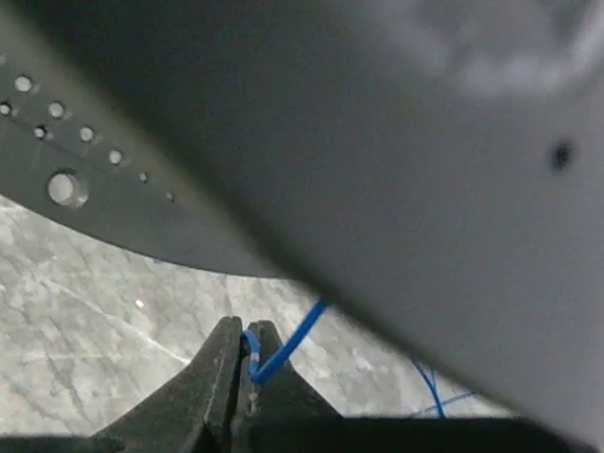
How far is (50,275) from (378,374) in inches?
7.70

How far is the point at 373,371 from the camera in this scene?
0.365 meters

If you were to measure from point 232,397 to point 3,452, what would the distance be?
0.065m

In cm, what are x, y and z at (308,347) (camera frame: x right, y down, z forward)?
(0.3, 7.0, 35.0)

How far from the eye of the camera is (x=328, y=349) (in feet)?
1.164

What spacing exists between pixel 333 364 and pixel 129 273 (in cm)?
12.9

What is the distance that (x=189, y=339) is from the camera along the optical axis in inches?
12.77

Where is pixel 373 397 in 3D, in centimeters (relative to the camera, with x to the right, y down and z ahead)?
(4.2, 10.2, 36.5)

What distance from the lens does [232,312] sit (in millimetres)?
334

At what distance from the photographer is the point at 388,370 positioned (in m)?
0.370

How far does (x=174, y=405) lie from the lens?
0.087 m

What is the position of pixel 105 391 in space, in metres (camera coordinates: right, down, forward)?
(-0.101, 0.085, 0.306)

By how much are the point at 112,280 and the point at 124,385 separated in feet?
0.182

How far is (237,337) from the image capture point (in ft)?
0.406

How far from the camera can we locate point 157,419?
0.082 meters

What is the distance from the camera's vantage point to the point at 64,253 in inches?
11.90
